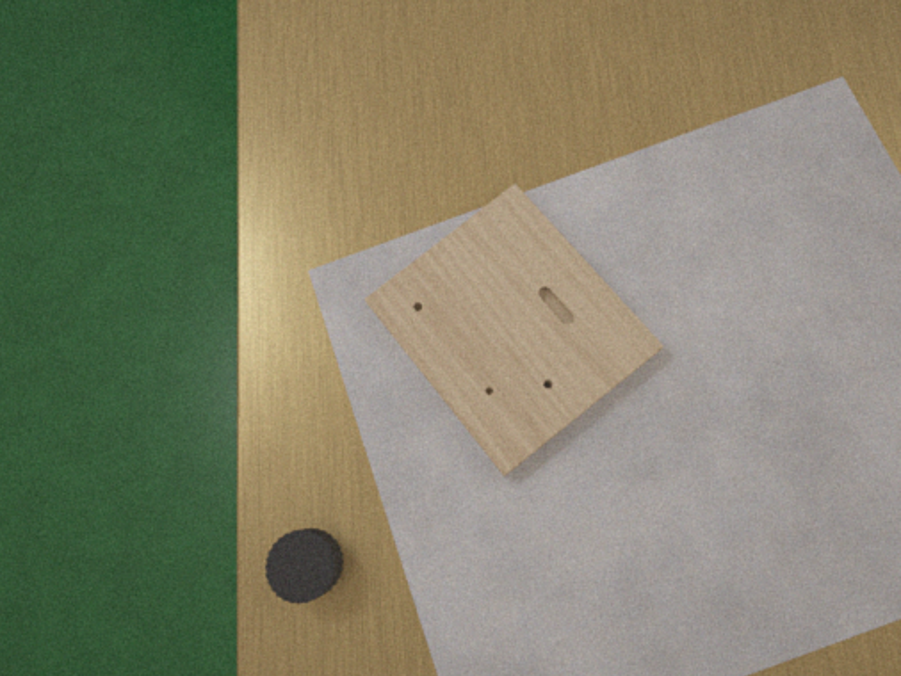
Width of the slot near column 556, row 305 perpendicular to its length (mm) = 8
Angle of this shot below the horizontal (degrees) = 76
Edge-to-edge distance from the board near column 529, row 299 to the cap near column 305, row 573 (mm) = 95
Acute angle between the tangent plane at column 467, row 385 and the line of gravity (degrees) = 90
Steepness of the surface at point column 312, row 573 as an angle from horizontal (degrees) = 0
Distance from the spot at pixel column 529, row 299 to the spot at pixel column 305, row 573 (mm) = 193
